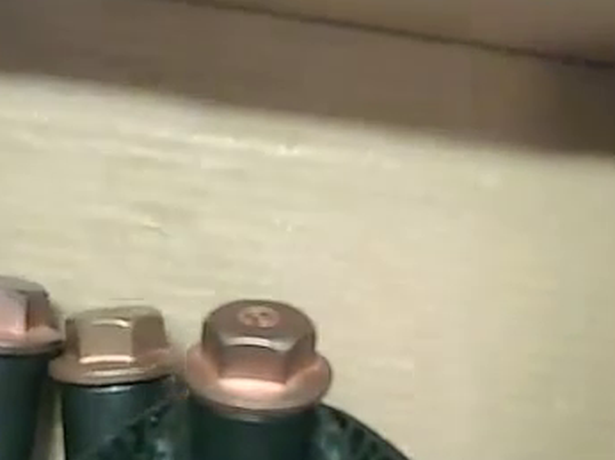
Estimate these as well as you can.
The range from the camera to the cardboard box at (237, 183) is 145 mm.
Between the spot at pixel (527, 373) and the spot at pixel (31, 448), the more distant from the lens is the spot at pixel (527, 373).
The distance between the lens and the spot at pixel (480, 16) is 132 mm.
The distance between the lens and the spot at pixel (32, 269) is 140 mm.
The distance between the lens and the spot at pixel (448, 457) is 147 mm.
The z-distance from the camera to the spot at pixel (162, 118) is 144 mm.
